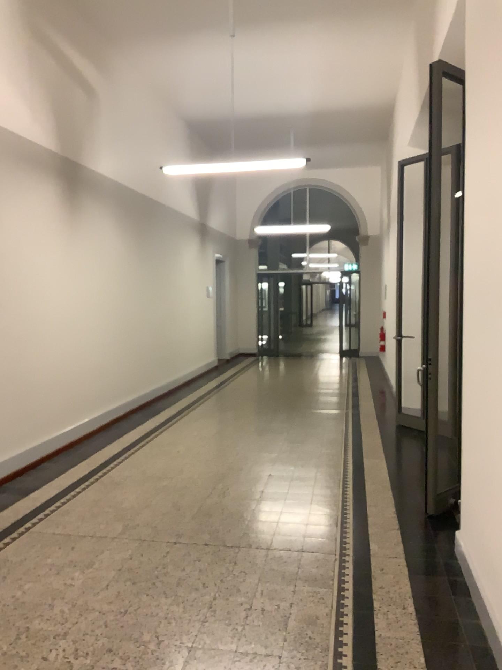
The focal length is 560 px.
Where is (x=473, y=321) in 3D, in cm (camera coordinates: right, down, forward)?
(122, -3, 304)

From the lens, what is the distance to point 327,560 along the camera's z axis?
3.24 meters

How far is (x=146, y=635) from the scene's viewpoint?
2549mm

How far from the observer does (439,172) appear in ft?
12.3

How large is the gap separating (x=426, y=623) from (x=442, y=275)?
2131 mm

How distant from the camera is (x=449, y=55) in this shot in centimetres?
383

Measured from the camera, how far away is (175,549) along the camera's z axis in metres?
3.38

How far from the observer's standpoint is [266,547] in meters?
3.41

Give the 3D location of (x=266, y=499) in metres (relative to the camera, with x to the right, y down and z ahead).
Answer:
(0.13, 1.29, 4.19)

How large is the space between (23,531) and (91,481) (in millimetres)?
952

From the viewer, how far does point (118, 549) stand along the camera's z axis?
11.1ft

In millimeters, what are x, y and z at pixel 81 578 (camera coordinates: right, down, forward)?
(-921, 1366, 3043)

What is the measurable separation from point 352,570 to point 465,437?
0.97 m

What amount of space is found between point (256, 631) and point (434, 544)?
4.55 ft

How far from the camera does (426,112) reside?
3871 mm

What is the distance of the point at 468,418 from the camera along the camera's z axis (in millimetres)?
3066
